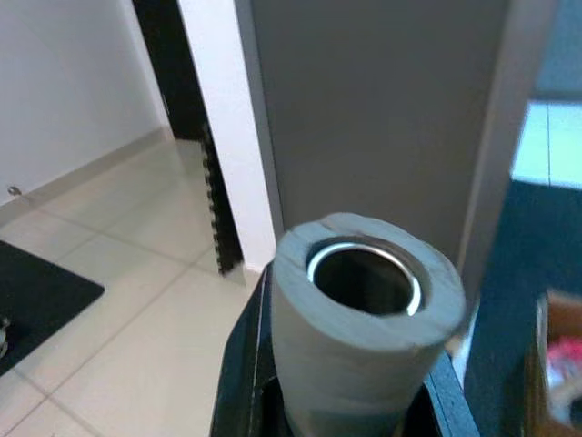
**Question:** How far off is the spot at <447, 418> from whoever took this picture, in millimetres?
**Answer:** roughly 66 millimetres

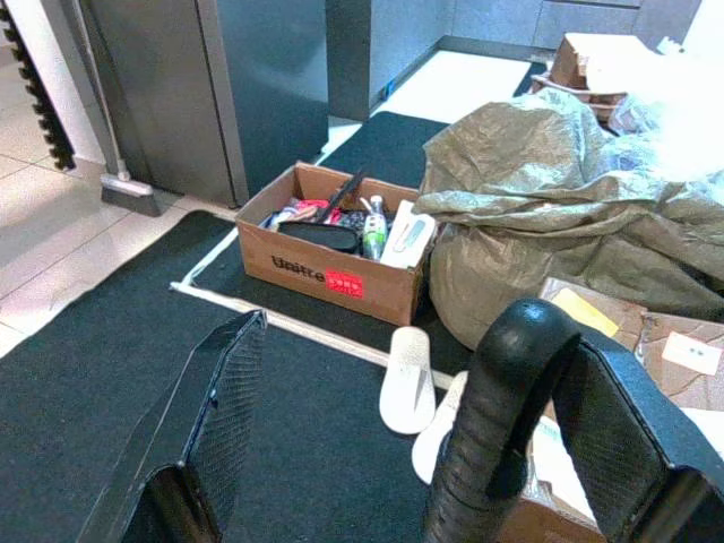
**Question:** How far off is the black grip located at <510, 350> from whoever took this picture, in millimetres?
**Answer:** roughly 97 millimetres

